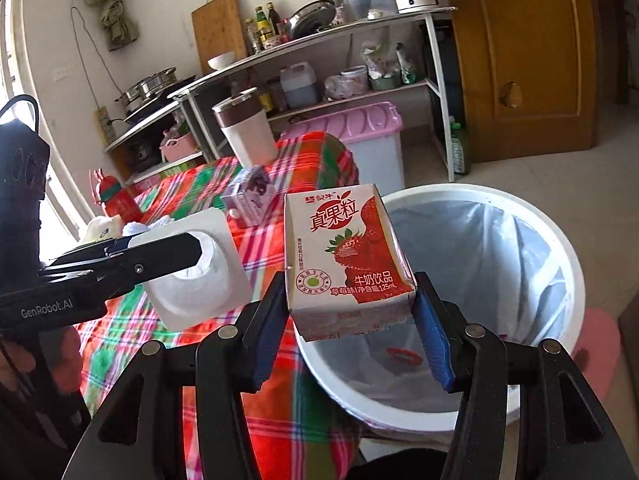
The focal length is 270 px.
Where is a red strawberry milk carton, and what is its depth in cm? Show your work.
Position in the image: (349, 275)
Edges: (286, 269), (403, 254)
Span in pixels = √((403 − 286)² + (269 − 254)²) = 118 px
Physical span ≈ 5.0 cm
Depth = focal length × physical span / span in pixels = 270 × 5.0 / 118 = 11.4 cm
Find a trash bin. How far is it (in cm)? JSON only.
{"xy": [491, 255], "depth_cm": 26.9}
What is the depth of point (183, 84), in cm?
109.2
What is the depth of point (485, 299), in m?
0.285
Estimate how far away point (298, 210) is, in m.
0.135
